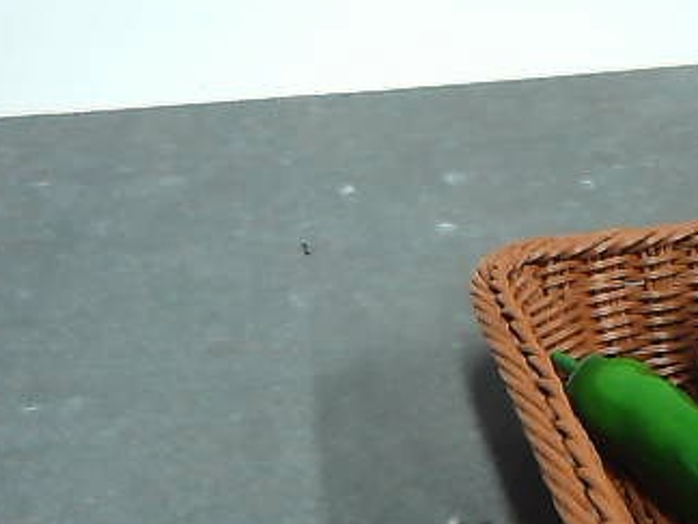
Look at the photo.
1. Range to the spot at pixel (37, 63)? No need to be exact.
74 cm
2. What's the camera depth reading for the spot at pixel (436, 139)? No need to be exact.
66 cm
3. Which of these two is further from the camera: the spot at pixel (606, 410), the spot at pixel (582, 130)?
the spot at pixel (582, 130)
